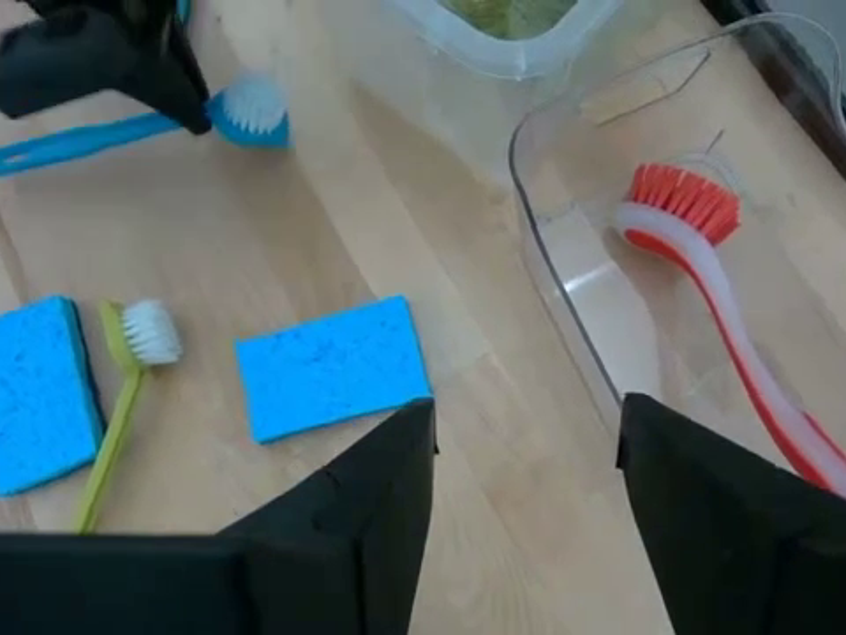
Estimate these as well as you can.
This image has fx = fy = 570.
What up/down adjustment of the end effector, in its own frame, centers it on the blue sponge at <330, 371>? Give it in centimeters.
8.5 centimeters down

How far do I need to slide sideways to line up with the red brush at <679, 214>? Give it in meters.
0.106 meters right

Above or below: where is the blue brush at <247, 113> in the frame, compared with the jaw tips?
Above

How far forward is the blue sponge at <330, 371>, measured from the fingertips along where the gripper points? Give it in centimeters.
About 20.0 centimeters

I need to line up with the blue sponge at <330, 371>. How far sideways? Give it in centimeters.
8.9 centimeters left

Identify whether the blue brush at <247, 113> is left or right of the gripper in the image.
Left

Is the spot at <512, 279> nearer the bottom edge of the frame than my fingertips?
No

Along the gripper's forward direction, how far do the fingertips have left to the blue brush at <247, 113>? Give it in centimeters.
About 26.8 centimeters

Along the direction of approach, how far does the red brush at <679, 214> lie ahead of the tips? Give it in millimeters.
About 217 millimeters

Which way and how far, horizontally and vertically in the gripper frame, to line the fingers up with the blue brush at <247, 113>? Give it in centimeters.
14.4 centimeters left, 5.3 centimeters up

